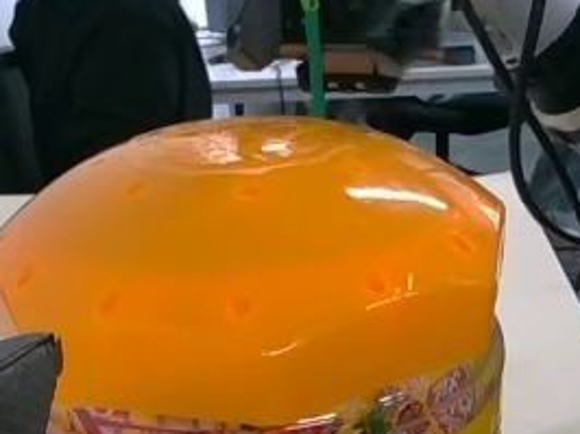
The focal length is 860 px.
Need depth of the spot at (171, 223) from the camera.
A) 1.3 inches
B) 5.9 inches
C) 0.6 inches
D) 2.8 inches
B
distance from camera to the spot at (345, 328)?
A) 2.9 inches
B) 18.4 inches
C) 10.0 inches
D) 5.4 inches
D
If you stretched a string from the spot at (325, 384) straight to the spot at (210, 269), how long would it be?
1.1 inches
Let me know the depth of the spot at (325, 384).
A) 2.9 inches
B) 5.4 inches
B
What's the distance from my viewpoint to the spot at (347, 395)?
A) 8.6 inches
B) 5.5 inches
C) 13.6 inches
B
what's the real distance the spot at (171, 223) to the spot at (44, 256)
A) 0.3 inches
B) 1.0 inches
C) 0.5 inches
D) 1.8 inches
B
